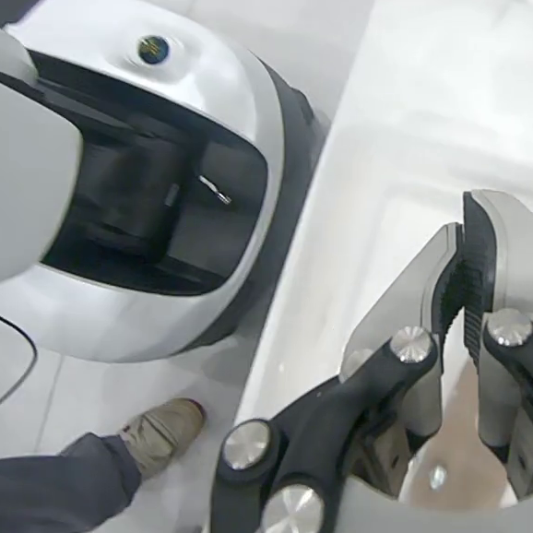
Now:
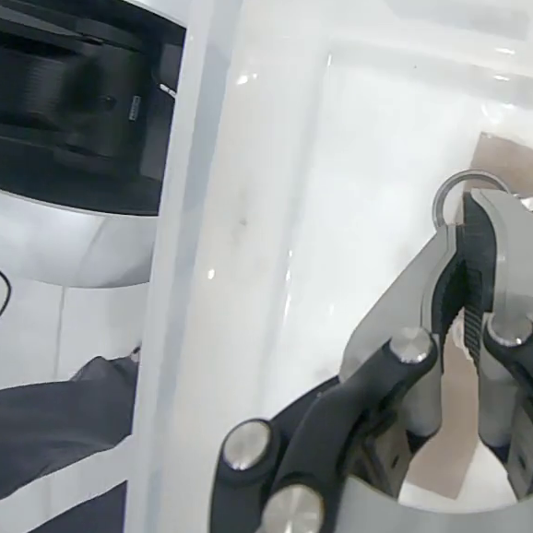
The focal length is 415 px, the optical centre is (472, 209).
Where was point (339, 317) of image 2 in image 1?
hidden
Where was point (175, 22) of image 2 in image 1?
[227, 128]
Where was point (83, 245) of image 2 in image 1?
[107, 320]
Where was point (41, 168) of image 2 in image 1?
[79, 243]
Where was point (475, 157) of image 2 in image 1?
hidden
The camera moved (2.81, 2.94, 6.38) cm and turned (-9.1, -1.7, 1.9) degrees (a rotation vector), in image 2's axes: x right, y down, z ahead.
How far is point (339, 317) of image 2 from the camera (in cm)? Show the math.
In image 1: hidden, so can't triangulate
Depth by eye ≈ 25.4 cm
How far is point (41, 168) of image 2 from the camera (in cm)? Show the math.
In image 1: (79, 243)
Lens distortion: small
Corrected for the turn = (79, 243) rotated by (9.1, 1.7, -1.9) degrees = (103, 189)
Parallax in x = 103 − 41 = 62 px
Pixels from centre = 103 − 472 = -369 px
Depth = (focal length × move right − pixels from centre × move ahead) ÷ parallax = (415 × 2.81 − (-369) × 6.38) ÷ 62 = (1166.15 − (-2354.22)) ÷ 62 = 3520.37 ÷ 62 = 56.8 cm
